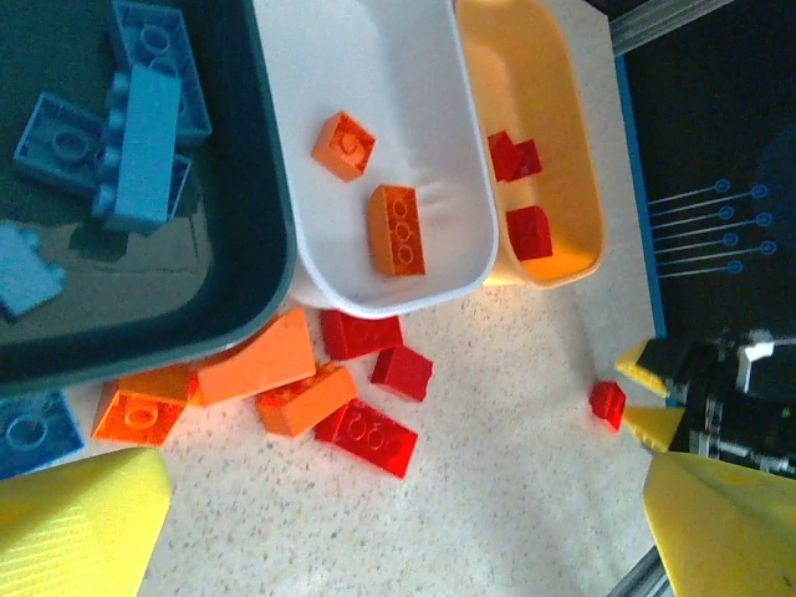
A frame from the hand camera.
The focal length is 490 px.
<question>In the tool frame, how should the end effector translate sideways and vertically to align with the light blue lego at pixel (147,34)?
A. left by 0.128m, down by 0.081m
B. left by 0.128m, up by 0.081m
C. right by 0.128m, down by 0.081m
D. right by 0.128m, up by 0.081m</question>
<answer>B</answer>
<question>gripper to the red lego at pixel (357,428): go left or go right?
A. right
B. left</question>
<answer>B</answer>
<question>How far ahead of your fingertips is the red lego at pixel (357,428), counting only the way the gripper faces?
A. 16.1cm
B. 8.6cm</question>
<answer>A</answer>
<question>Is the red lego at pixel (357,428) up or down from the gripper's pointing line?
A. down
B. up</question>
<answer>A</answer>
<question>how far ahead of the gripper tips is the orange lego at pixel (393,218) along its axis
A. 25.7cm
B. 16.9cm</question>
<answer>A</answer>
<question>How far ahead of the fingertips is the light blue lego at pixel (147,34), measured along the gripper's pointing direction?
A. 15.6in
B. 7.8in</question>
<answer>B</answer>
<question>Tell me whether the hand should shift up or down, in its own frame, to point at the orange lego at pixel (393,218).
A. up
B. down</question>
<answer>B</answer>
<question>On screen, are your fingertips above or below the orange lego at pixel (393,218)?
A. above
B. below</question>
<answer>B</answer>
